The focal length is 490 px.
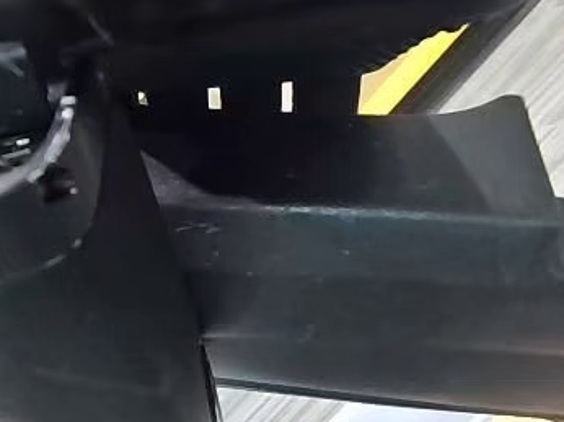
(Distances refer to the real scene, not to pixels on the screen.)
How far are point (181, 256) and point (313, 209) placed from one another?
0.071ft

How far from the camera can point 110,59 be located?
0.062m

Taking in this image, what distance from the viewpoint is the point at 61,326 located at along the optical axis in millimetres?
61

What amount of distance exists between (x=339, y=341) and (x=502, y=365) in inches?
1.09

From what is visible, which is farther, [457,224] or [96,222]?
[457,224]

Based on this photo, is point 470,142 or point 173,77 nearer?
point 173,77

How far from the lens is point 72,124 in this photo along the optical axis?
5.2 cm

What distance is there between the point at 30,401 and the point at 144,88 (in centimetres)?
4.9

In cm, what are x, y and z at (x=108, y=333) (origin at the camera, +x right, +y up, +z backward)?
(-2.4, -1.7, -6.4)

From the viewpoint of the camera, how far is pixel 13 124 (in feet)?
0.172

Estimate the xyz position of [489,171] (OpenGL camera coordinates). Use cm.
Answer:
(3.3, 0.6, -8.7)

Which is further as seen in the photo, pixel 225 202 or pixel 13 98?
pixel 225 202

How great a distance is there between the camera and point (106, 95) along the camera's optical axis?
0.192 ft

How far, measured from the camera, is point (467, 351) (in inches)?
3.46

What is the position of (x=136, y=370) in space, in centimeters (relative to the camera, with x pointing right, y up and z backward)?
(-2.1, -2.3, -6.9)

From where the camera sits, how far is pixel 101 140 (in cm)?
5.7

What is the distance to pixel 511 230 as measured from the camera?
0.081 meters

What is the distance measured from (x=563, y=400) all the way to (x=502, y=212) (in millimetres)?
39

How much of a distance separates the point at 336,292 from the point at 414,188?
2.1 cm

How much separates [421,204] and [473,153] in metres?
0.016

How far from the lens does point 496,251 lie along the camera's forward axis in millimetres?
81
